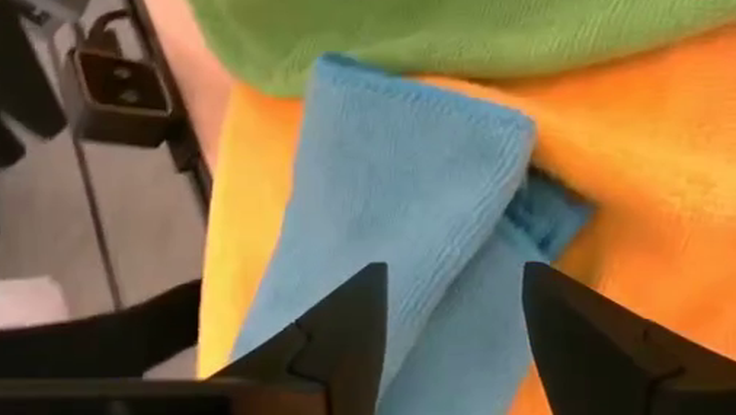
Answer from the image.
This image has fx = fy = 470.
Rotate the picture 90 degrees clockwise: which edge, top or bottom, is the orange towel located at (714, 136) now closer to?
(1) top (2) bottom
(2)

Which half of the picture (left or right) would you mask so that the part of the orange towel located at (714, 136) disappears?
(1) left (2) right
(2)

